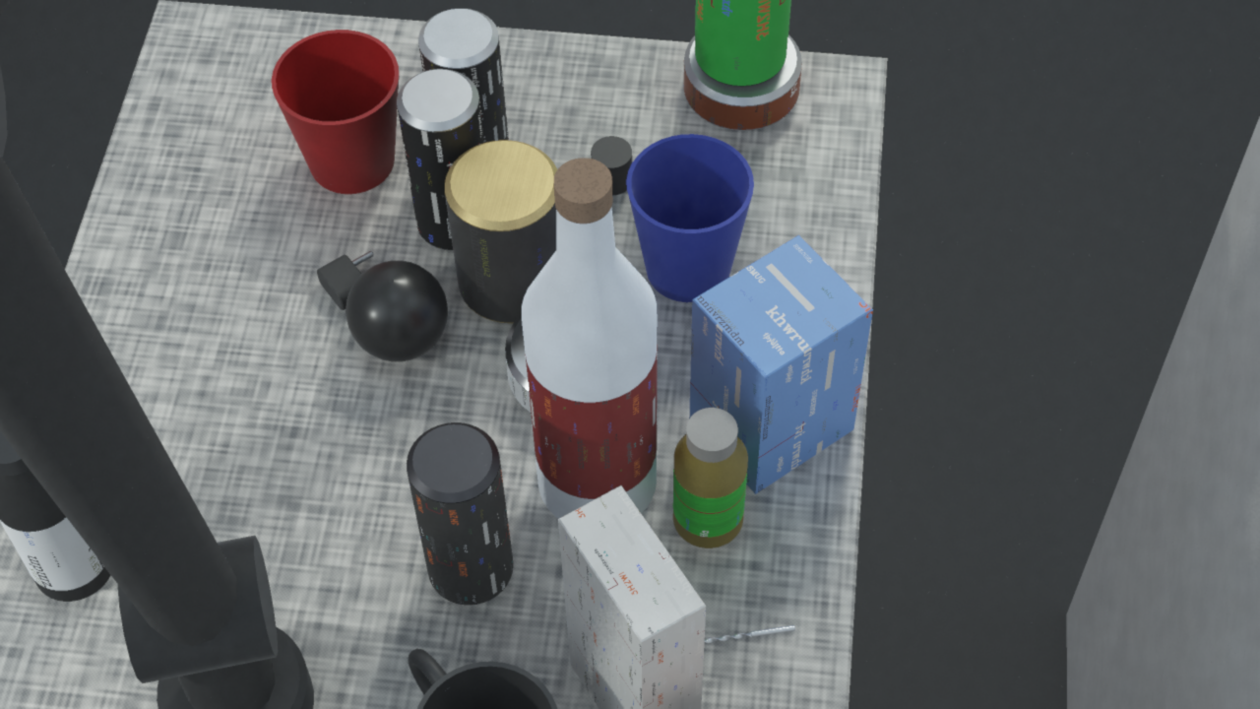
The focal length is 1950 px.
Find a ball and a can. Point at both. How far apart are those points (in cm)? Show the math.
Ball: pixel (397, 310), depth ≈ 124.9 cm
Can: pixel (501, 224), depth ≈ 122.6 cm
Offset in the image plane ≈ 8.7 cm
Depth offset = 124.9 - 122.6 = 2.3 cm
Distance = √(offset in the image plane² + depth offset²) = √(8.7² + 2.3²) = 9.0 cm
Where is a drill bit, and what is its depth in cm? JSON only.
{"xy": [752, 633], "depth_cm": 118.1}
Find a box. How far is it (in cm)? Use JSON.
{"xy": [781, 357], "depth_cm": 113.4}
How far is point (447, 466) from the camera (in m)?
1.10
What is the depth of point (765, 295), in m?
1.16
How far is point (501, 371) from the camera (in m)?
1.29
